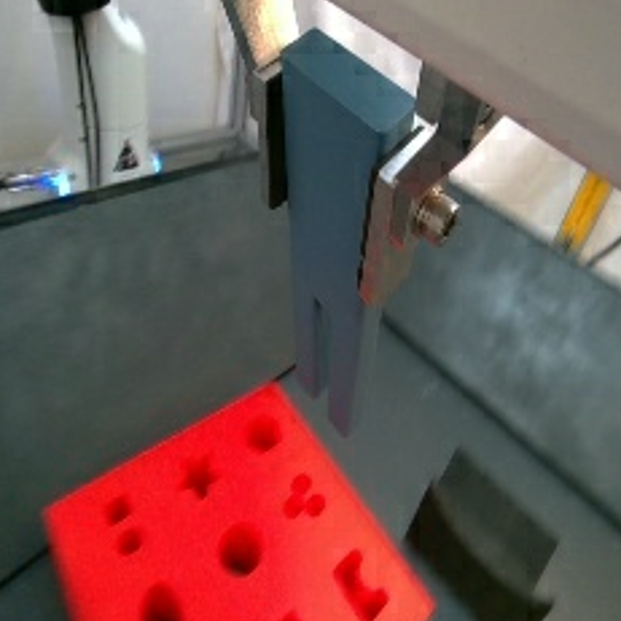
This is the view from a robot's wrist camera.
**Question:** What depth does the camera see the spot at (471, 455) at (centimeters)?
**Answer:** Its depth is about 53.6 cm.

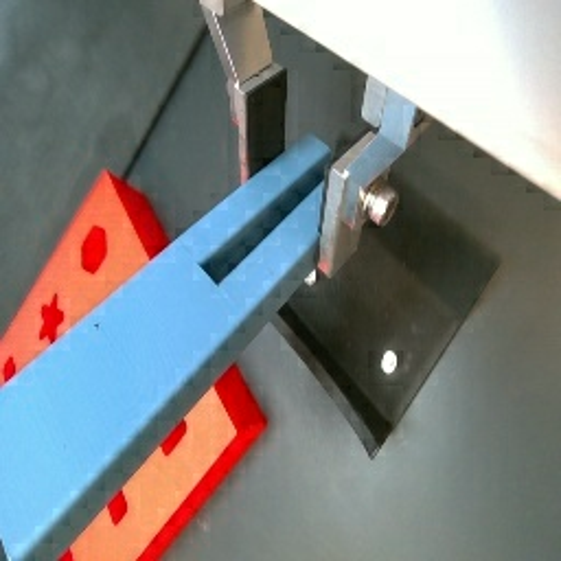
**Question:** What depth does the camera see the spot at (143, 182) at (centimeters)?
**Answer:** Its depth is about 37.3 cm.

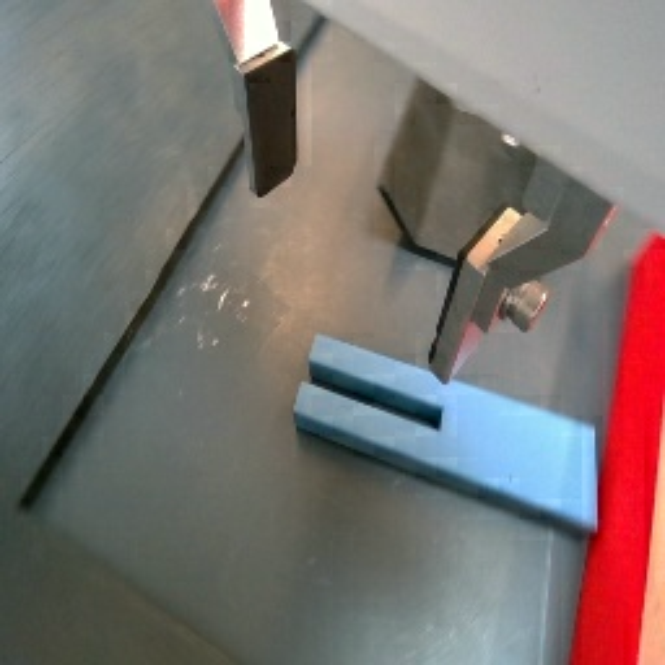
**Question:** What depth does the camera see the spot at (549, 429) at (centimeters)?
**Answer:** Its depth is about 20.5 cm.

